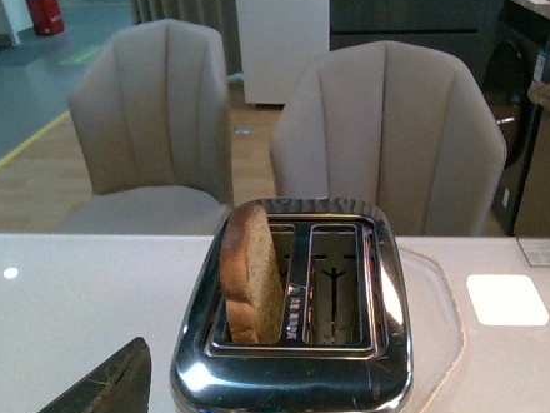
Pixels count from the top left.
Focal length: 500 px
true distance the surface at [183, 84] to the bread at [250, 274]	116.4 centimeters
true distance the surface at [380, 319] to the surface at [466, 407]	23.1 centimeters
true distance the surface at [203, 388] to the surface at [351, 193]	90.7 centimeters
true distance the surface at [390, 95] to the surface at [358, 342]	85.6 centimeters
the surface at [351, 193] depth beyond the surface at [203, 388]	87.0 centimeters
